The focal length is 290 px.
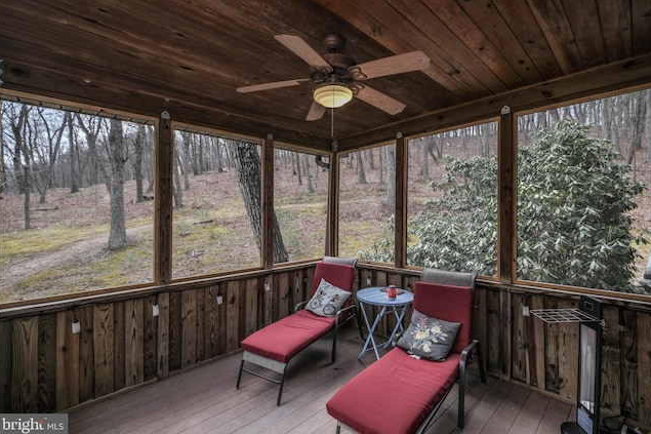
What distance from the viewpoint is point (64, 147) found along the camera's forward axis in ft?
8.65

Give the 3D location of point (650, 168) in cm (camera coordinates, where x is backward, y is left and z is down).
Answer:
(-237, -261, -39)

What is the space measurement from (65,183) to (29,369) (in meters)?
1.56

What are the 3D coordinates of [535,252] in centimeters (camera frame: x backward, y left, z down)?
(-288, -206, 35)

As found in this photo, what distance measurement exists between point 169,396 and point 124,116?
2719mm

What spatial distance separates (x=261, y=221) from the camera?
3974 millimetres

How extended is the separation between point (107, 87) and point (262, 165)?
179 centimetres

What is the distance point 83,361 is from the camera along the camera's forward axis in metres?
2.60

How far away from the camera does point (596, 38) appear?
2.14 metres

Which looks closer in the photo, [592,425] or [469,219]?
[592,425]

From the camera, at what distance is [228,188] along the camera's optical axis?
3712mm

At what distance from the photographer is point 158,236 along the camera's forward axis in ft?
10.1

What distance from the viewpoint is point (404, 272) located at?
12.4 feet

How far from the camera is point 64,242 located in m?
2.63

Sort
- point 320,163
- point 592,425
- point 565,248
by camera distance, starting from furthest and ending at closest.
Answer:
point 320,163
point 565,248
point 592,425

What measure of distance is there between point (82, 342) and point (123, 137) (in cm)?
193

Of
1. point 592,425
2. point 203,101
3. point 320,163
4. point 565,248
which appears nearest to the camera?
point 592,425

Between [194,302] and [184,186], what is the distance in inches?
51.2

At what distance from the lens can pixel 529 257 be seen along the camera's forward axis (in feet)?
9.58

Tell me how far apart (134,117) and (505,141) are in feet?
12.5

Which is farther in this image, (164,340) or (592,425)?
(164,340)

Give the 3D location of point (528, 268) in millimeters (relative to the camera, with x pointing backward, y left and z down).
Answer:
(-2923, -2015, 511)

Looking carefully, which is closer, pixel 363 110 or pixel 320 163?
pixel 363 110
